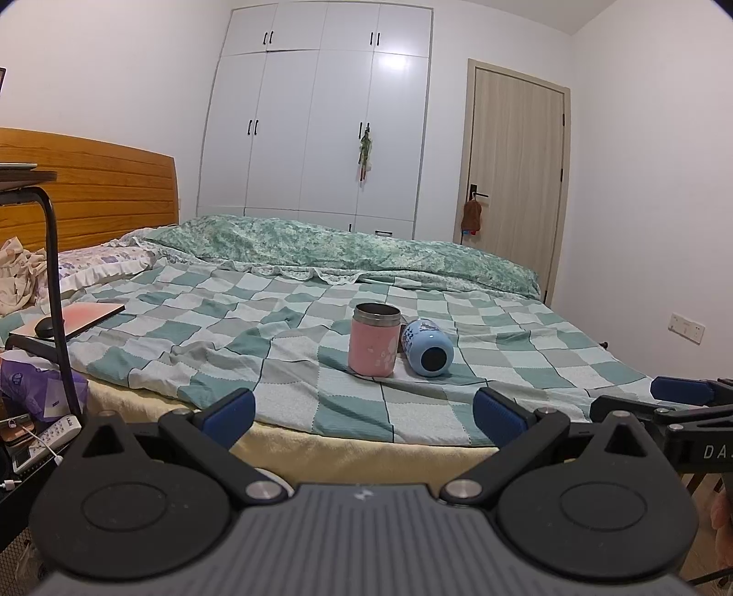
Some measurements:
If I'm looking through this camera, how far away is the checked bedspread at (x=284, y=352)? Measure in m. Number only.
0.59
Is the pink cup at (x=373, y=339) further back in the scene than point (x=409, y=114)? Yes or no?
no
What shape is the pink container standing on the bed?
Roughly a cylinder
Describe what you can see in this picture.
A robot gripper faces a bed with a green and white checked cover, where a pink container stands beside a blue one lying on its side, with white wardrobes and a wooden door behind.
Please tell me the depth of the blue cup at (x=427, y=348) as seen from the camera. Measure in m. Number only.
0.57
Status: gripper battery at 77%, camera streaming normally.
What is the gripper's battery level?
The gripper's battery is at 77%.
